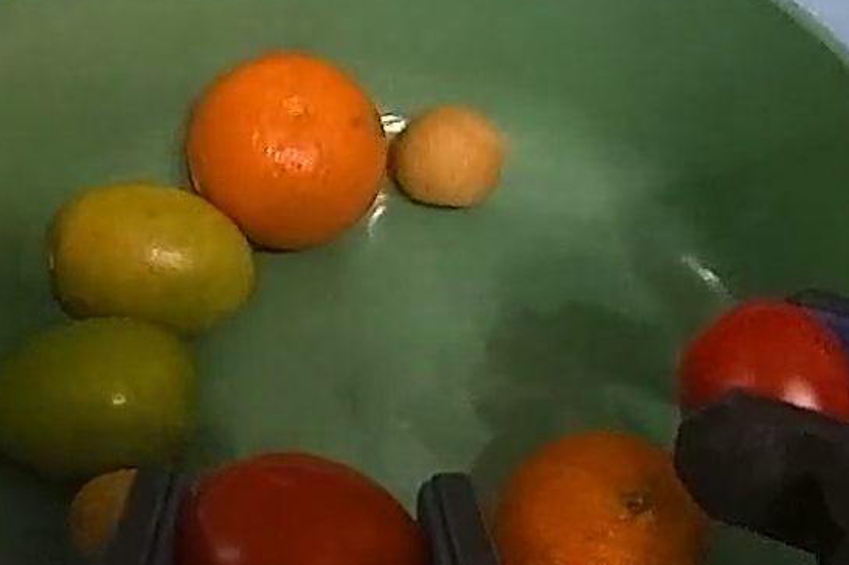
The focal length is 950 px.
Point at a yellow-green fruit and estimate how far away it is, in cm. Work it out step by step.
Position in the image: (135, 252)
Edges: (50, 240), (254, 272)
Span in pixels = sqrt((254 - 50)^2 + (272 - 240)^2) = 206 px
Real span ≈ 4.5 cm
Depth = focal length * real span / span in pixels = 950 * 4.5 / 206 = 20.8 cm
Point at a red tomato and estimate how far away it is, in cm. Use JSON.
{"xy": [298, 561], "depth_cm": 10.0}
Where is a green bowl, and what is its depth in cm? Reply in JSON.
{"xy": [703, 154], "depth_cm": 21.6}
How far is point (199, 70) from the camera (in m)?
0.217
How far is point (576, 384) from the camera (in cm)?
21.5
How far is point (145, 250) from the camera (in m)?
0.198
